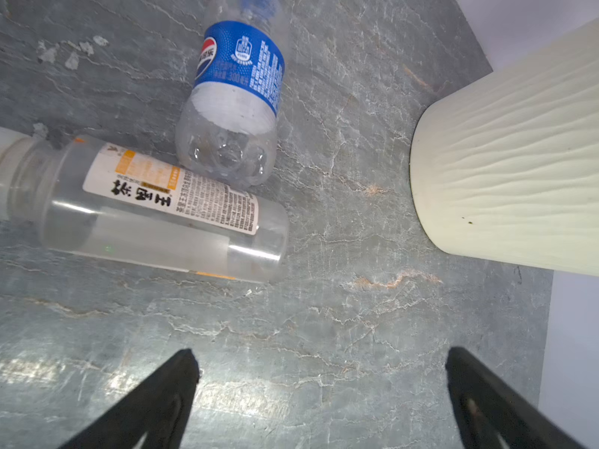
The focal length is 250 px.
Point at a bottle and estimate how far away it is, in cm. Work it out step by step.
Location: (108, 203)
Edge pixels: (107, 258), (130, 150)
Span in the image = sqrt((130 - 107)^2 + (258 - 150)^2) = 110 px
Physical span: about 5.5 cm
Distance from the camera = focal length * physical span / span in the image = 250 * 5.5 / 110 = 12.5 cm
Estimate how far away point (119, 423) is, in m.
0.061
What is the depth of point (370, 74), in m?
0.299
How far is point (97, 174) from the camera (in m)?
0.118
